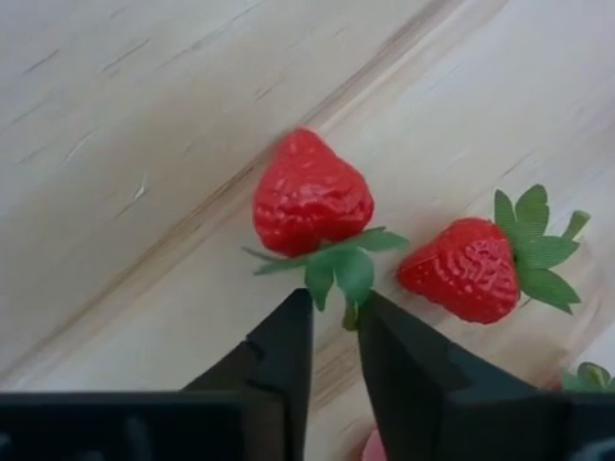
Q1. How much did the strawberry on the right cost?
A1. I can't tell its price from the photo.

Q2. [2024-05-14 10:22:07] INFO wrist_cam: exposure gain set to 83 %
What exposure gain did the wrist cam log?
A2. The log shows the exposure gain set to 83 %.

Q3. Are the camera and the spot at x=90, y=342 less than 5 centimeters apart?
A3. no

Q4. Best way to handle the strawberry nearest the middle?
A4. Grip gently, avoid crushing or tearing the leaves

Q5. Please report the distance between the lens and the red strawberry near x=311, y=192. No need to be exact.
A5. The distance from the camera to the red strawberry near x=311, y=192 is 10 centimeters.

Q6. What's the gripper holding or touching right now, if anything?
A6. Looks like a strawberry's green leaves or stem

